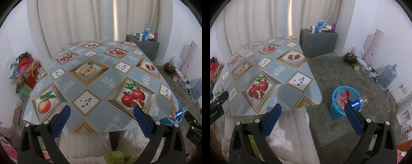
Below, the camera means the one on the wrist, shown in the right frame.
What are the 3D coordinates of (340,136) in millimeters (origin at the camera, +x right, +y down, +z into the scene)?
(230, 443, 505)

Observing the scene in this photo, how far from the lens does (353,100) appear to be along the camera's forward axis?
0.577 m

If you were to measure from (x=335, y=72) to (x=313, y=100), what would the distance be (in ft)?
2.727

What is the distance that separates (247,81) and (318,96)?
0.854 feet

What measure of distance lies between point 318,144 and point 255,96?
0.549m

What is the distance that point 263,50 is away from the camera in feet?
1.171

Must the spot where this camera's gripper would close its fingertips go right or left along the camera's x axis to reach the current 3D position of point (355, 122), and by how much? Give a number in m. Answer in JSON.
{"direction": "right", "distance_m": 0.047}

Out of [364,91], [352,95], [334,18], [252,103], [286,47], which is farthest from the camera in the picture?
[334,18]

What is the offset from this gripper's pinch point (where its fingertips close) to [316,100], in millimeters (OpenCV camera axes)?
(8, 9, 77)

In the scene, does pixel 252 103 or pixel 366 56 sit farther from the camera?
pixel 366 56

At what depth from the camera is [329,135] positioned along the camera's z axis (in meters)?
0.511

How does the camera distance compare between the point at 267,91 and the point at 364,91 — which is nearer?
the point at 267,91

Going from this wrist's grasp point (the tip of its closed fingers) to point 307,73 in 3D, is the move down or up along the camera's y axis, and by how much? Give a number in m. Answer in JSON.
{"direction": "up", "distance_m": 0.070}

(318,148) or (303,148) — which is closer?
(303,148)

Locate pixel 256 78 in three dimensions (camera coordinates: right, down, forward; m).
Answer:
(-0.206, -0.019, 0.228)

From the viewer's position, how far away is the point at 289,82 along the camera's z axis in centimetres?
23.4

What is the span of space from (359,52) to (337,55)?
17.00 inches

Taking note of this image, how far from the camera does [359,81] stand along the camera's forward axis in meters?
0.915

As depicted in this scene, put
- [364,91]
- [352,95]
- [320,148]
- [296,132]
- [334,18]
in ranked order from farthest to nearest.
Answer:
[334,18] → [364,91] → [352,95] → [320,148] → [296,132]

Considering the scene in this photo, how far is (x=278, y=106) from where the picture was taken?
0.100 m

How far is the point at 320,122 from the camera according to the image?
58.3 centimetres

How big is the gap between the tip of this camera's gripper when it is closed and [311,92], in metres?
0.093

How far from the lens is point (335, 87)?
80.9cm

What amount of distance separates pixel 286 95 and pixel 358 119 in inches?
7.20

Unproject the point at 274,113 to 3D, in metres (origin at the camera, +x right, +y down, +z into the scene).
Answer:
(-0.049, 0.037, 0.083)

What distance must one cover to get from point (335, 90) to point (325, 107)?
21.0cm

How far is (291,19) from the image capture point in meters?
0.781
